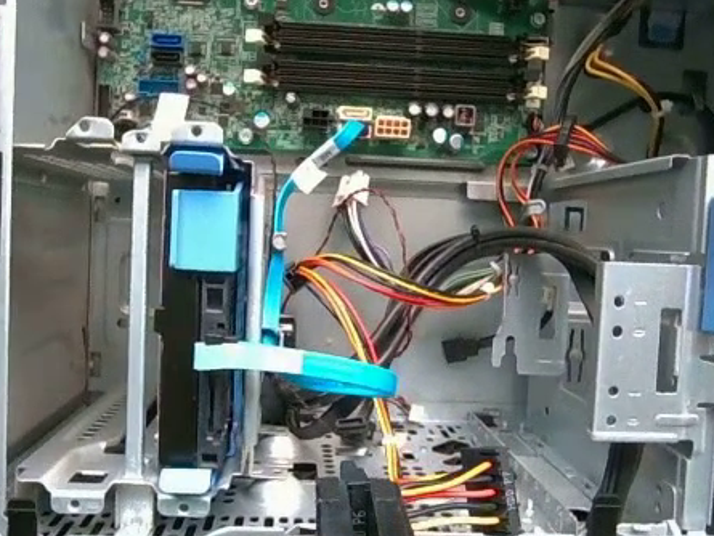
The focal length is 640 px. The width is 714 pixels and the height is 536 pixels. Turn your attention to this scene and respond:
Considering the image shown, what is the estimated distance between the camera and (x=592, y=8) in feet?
1.197

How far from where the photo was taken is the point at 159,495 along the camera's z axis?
20.7cm

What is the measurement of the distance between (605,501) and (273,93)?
249 millimetres

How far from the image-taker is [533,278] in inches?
12.50

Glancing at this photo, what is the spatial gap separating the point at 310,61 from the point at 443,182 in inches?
3.92

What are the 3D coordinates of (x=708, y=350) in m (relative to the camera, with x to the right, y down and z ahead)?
(0.119, 0.028, 0.219)

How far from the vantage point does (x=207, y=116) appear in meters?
0.339

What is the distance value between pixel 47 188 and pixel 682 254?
263mm

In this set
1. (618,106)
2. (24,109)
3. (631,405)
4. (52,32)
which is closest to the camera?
(631,405)

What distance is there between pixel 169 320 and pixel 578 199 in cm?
20.6

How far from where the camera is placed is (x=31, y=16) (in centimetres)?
25.4

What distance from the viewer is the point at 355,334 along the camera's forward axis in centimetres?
31.9

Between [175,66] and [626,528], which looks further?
[175,66]

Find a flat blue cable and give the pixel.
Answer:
[294, 368]

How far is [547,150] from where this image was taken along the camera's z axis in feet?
1.130

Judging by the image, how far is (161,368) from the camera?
210mm

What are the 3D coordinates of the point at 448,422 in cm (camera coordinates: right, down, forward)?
(5.2, 8.9, 37.0)

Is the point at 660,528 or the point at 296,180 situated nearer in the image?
the point at 660,528
